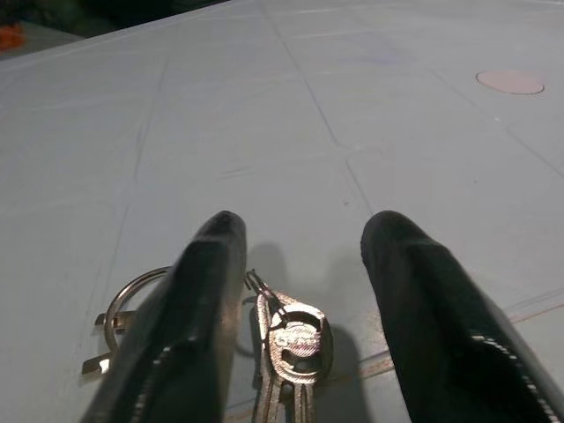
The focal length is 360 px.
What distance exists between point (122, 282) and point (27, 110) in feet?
0.600

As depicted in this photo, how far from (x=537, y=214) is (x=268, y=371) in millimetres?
140

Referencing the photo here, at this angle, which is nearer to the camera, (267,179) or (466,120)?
(267,179)

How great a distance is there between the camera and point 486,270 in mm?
136

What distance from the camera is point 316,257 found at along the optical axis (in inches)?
5.52

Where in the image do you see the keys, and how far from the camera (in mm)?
(287, 349), 109 mm

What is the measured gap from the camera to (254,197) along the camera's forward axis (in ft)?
0.552

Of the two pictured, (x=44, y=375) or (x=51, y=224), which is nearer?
(x=44, y=375)

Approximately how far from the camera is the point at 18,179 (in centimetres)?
18.0

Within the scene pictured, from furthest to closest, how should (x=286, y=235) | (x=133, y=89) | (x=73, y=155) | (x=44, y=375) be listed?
1. (x=133, y=89)
2. (x=73, y=155)
3. (x=286, y=235)
4. (x=44, y=375)

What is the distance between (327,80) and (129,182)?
0.173 m

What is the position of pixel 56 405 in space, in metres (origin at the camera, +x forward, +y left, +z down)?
(0.102, 0.065, 0.056)

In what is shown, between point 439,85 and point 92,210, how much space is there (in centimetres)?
25.3

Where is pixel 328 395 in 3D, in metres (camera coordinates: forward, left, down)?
(0.101, -0.013, 0.053)

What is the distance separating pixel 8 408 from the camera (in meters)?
0.101

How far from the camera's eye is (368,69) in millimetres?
295

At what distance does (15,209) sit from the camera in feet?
0.536

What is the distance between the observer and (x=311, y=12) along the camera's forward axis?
45.7 cm
